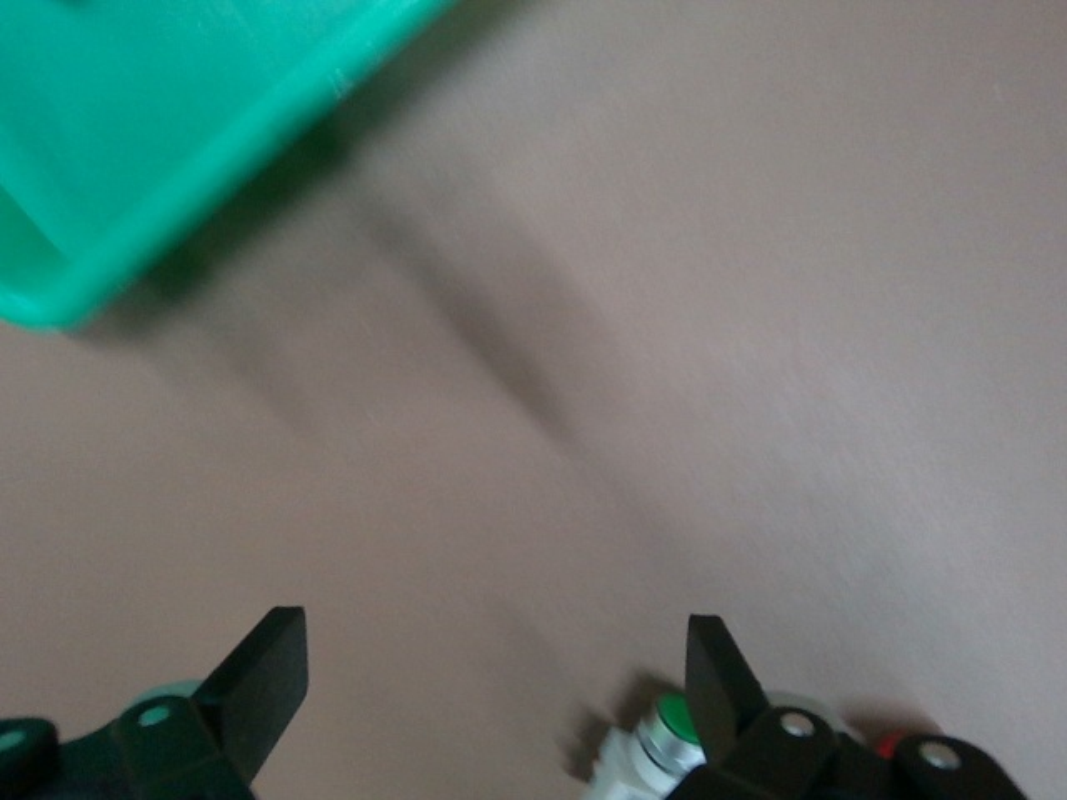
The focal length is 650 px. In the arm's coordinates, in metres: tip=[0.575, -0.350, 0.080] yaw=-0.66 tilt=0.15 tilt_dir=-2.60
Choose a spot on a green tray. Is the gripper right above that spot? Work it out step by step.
Green tray: at (142, 109)
Going straight down, the gripper lands at: (524, 518)
Gap right in the picture ≈ -0.125 m
Gap up in the picture ≈ 0.148 m
Picture right, in the arm's axes = (cos(yaw), sin(yaw)) = (cos(-0.66), sin(-0.66)) = (0.790, -0.613)
Picture up, in the arm's axes = (-sin(yaw), cos(yaw)) = (0.613, 0.790)
Move = gap right × picture right + gap up × picture up = -0.125 × (0.790, -0.613) + 0.148 × (0.613, 0.790) = (-0.008, 0.194) m
Target = tip + move = (0.575, -0.350) + (-0.008, 0.194) = (0.567, -0.156) m
Distance to move = √((-0.008)² + 0.194²) = 0.194 m
Lined up (within 0.02 m)? 0.194 ≥ 0.02, so no
